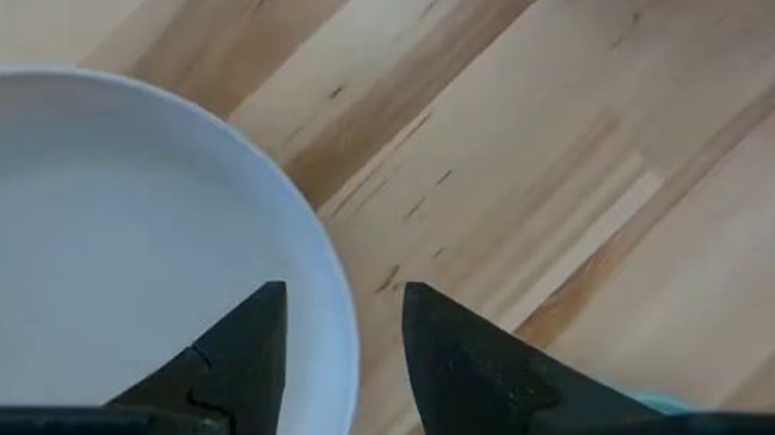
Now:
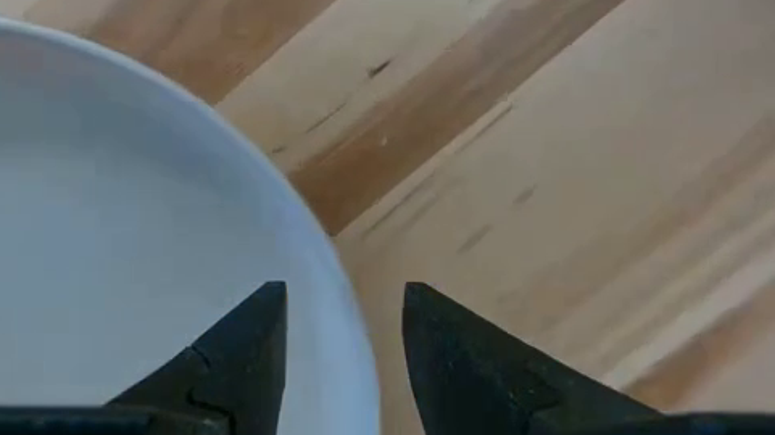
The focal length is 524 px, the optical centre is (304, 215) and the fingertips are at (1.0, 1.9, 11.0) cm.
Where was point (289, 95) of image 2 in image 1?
[274, 114]
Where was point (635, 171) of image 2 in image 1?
[519, 154]
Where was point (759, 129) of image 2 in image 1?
[599, 120]
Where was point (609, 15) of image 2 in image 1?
[491, 45]
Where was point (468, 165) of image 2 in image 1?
[403, 157]
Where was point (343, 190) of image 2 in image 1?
[315, 182]
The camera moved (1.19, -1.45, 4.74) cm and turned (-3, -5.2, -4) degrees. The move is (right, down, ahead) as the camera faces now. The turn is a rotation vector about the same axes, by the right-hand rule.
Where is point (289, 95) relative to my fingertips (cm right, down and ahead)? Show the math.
In image 1: (274, 114)
Lens distortion: small
Corrected for the turn = (274, 114) rotated by (3, 5.2, 4) degrees = (330, 85)
Parallax in x = 330 - 289 = 41 px
Pixels from centre = 330 - 304 = 26 px
Depth = (focal length × move right - pixels from centre × move ahead) / parallax = (524 × 1.19 - 26 × 4.74) / 41 = (623.56 - 123.24) / 41 = 500.32 / 41 = 12.2 cm
Right of the camera = (x - centre x) × depth / focal length = (289 - 304) × 12.2 / 524 = -0.3 cm
Down from the camera = (y - centre y) × depth / focal length = (95 - 215) × 12.2 / 524 = -2.8 cm
From the fingertips = (right, down, depth) - fingertips = (-0.3, -2.8, 12.2) - (1.0, 1.9, 11.0) = (-1.3, -4.7, 1.2) cm
Between the fingers? no
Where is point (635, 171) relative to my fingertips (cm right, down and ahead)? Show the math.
In image 1: (519, 154)
Lens distortion: small
Corrected for the turn = (519, 154) rotated by (3, 5.2, 4) degrees = (584, 140)
Parallax in x = 584 - 635 = -51 px
Pixels from centre = 584 - 304 = 280 px
Depth = (focal length × move right - pixels from centre × move ahead) / parallax = (524 × 1.19 - 280 × 4.74) / (-51) = (623.56 - 1327.2) / (-51) = -703.64 / (-51) = 13.8 cm
Right of the camera = (x - centre x) × depth / focal length = (635 - 304) × 13.8 / 524 = 8.7 cm
Down from the camera = (y - centre y) × depth / focal length = (171 - 215) × 13.8 / 524 = -1.2 cm
From the fingertips = (right, down, depth) - fingertips = (8.7, -1.2, 13.8) - (1.0, 1.9, 11.0) = (7.7, -3.1, 2.8) cm
Between the fingers? no
